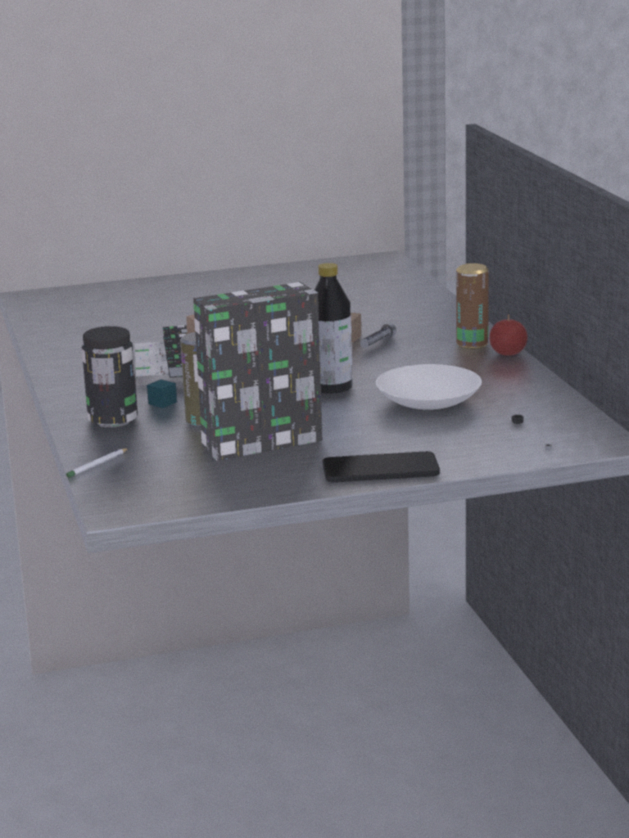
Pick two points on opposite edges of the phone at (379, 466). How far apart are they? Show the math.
True size ≈ 15.7 cm
Endpoints: (324, 470), (437, 463)
Apparent size = sqrt((437 - 324)^2 + (470 - 463)^2) = 113 px
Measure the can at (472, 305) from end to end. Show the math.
True size ≈ 14.0 cm
Endpoints: (472, 263), (472, 349)
Apparent size = 349 - 263 = 86 px
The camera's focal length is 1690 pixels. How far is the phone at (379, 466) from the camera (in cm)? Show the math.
Depth = focal length * true size / apparent size = 1690 * 15.7 / 113 = 234.8 cm
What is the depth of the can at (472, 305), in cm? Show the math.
Depth = focal length * true size / apparent size = 1690 * 14.0 / 86 = 275.1 cm
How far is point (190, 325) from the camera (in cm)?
275.5
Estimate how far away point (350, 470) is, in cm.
231.2
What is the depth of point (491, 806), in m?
2.992
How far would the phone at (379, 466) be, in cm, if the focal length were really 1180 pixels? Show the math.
Depth = focal length * true size / apparent size = 1180 * 15.7 / 113 = 163.9 cm
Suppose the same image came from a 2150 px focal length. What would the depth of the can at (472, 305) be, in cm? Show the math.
Depth = focal length * true size / apparent size = 2150 * 14.0 / 86 = 350.0 cm
